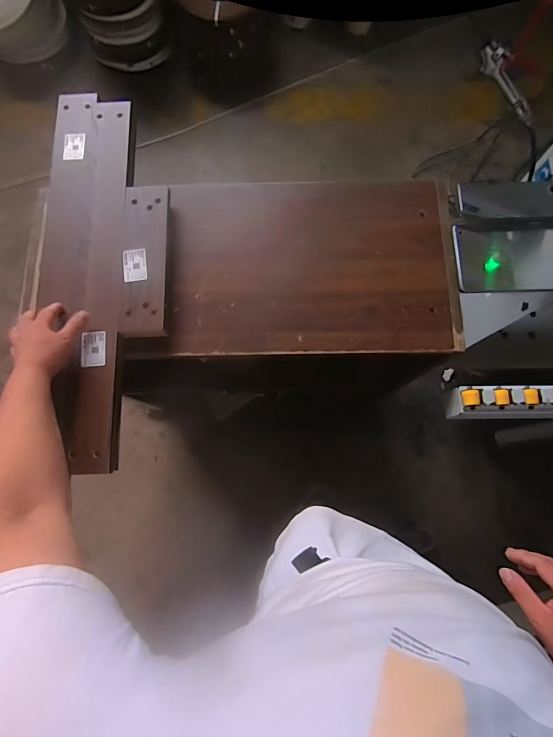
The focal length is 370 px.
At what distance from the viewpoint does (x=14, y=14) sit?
164.8 cm

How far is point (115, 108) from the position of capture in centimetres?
70.8

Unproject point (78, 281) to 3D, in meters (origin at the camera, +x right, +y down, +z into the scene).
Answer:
(-0.348, -0.153, 0.648)

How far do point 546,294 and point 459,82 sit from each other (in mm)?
1169

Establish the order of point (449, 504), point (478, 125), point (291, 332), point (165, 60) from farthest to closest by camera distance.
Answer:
point (165, 60) → point (478, 125) → point (449, 504) → point (291, 332)

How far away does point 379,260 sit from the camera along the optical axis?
66.9 cm

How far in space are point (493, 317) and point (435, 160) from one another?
3.216ft

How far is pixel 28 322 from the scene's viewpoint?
60.4 centimetres

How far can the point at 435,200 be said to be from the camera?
0.683m

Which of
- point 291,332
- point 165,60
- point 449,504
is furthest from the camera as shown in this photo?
point 165,60

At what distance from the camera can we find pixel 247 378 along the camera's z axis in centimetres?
134.5

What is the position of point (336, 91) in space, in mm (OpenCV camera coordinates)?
(261, -1220, 1624)

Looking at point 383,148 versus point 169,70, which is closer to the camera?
point 383,148

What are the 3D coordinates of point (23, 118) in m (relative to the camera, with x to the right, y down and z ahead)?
(-1.117, -1.102, 1.631)

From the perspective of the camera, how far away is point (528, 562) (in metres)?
0.481

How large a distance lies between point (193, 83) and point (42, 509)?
199.4 cm

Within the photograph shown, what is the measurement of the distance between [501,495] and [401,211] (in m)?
1.130

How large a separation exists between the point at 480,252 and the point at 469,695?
5.361 ft

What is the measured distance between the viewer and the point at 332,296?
655 mm

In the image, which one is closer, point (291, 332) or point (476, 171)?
point (291, 332)

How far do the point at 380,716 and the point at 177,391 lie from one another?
119.8 cm

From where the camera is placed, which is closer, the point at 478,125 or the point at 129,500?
the point at 129,500

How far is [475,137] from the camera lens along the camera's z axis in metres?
1.604
